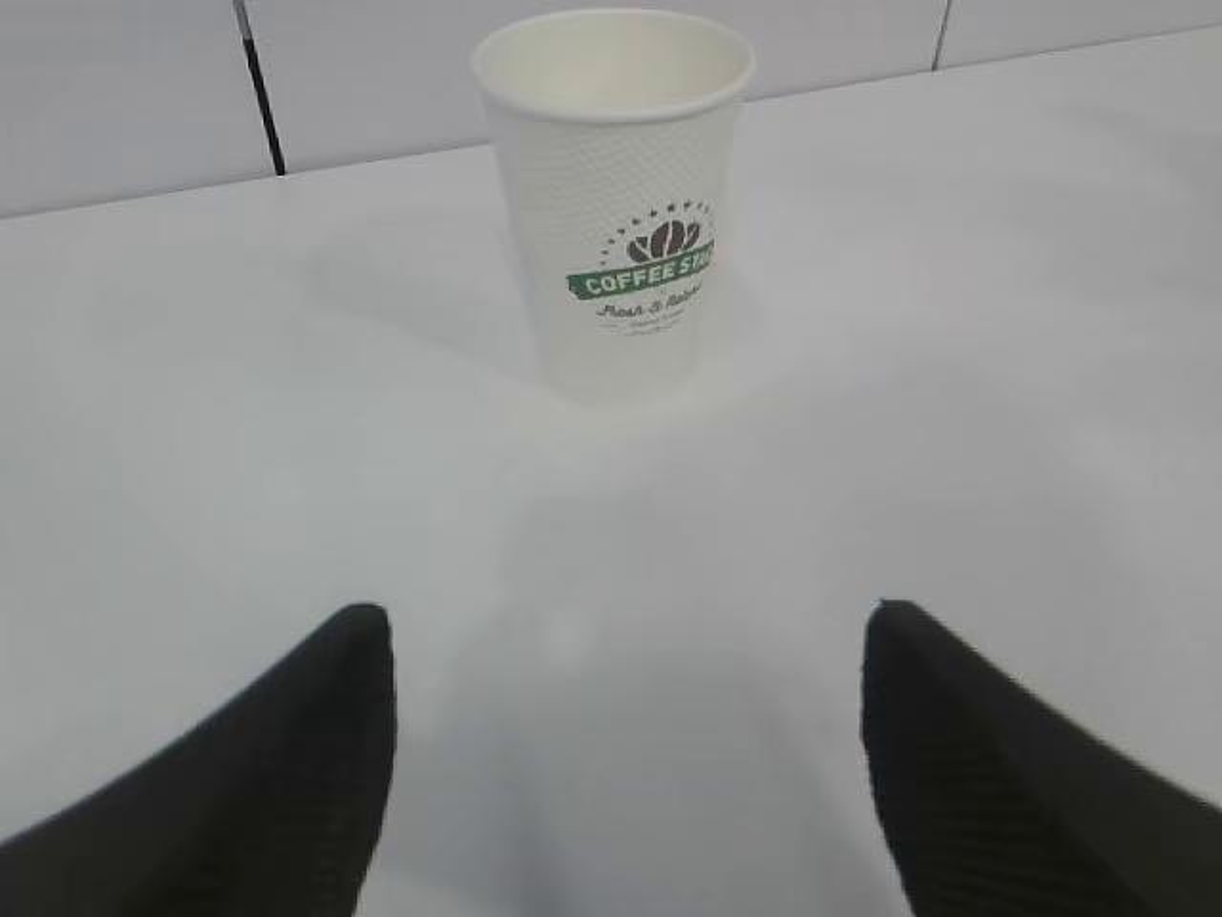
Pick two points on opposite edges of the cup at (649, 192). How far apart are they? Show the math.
Physical size ≈ 7.1 cm
Edges: (511, 225), (726, 175)
Size in pixels = √((726 - 511)² + (225 - 175)²) = 221 px
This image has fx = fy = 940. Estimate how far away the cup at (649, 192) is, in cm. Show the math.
Distance = focal length · physical size / size in pixels = 940 · 7.1 / 221 = 30.2 cm
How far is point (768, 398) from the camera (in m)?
0.350
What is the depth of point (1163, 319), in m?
0.388
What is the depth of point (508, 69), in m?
0.300
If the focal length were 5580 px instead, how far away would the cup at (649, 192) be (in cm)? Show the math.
Distance = focal length · physical size / size in pixels = 5580 · 7.1 / 221 = 179.3 cm
